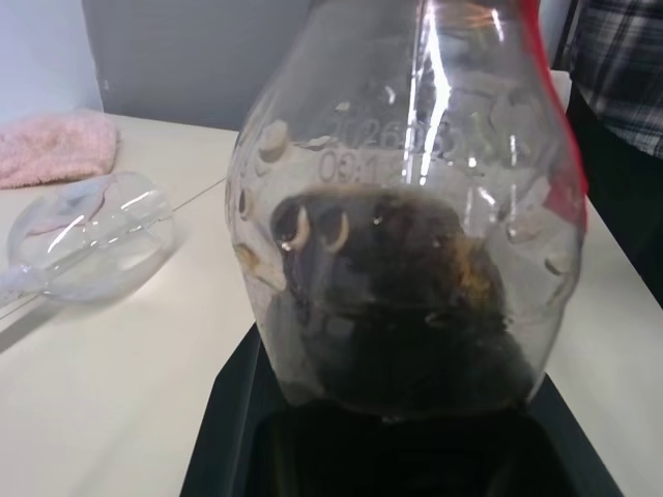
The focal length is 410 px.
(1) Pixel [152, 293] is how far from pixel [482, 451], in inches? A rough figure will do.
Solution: Close to 10 in.
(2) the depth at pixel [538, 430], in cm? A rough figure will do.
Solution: Roughly 6 cm.
